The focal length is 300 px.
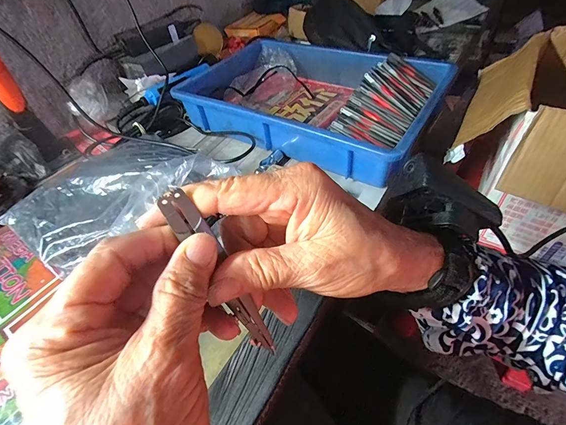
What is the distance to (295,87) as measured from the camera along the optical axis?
0.678 metres

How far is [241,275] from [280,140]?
38.2 cm

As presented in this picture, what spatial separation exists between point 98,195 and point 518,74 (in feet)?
2.059

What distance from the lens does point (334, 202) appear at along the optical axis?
0.482 ft

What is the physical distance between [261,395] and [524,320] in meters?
0.216

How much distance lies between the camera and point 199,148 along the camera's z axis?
22.22 inches

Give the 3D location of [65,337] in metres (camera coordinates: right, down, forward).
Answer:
(-0.075, 0.043, 0.104)

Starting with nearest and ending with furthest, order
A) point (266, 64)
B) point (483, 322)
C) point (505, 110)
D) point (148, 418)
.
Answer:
1. point (148, 418)
2. point (483, 322)
3. point (505, 110)
4. point (266, 64)

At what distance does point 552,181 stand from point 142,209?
1.629ft

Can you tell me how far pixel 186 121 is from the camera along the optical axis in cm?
60.8

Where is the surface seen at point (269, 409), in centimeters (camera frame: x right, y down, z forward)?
(-1.2, 17.4, 26.8)

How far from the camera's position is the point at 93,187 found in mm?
421

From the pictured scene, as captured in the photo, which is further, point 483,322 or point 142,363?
point 483,322

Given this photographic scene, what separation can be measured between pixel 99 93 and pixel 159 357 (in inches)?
24.74

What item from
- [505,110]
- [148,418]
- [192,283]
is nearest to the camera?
[148,418]

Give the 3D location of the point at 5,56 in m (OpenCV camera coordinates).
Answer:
(-0.476, -0.267, 0.515)

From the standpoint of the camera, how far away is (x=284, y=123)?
44.6 centimetres

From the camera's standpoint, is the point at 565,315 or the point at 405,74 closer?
the point at 565,315

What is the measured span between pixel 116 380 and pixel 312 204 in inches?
4.00

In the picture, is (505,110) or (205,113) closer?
(505,110)

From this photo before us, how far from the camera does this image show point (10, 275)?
40.2 cm

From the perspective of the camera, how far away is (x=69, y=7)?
55.2 cm

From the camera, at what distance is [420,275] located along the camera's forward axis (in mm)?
173
